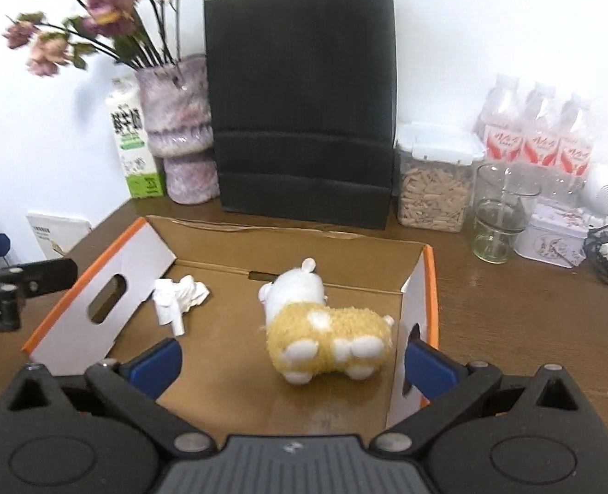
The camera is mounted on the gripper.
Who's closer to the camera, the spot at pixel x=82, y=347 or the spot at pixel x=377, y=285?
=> The spot at pixel x=82, y=347.
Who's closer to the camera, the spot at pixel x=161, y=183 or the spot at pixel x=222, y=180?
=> The spot at pixel x=222, y=180.
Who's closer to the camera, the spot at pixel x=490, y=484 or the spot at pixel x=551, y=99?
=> The spot at pixel x=490, y=484.
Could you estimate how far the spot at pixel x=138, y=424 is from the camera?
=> 5.7 centimetres.
